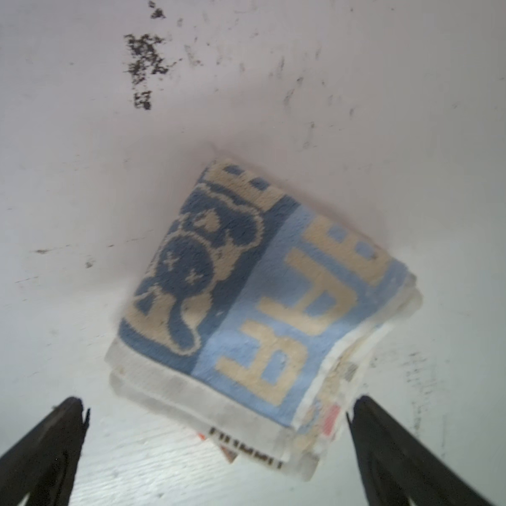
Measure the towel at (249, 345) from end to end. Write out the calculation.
Physical size ≈ 12.2 cm
Edge pixels: (200, 432), (323, 215)
Size in pixels = sqrt((323 - 200)^2 + (432 - 215)^2) = 249 px
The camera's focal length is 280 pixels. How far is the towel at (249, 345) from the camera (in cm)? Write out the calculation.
Depth = focal length * physical size / size in pixels = 280 * 12.2 / 249 = 13.7 cm
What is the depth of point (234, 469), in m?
0.176
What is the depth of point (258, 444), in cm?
14.8
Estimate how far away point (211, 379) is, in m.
0.150
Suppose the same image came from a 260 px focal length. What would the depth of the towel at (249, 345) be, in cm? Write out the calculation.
Depth = focal length * physical size / size in pixels = 260 * 12.2 / 249 = 12.7 cm
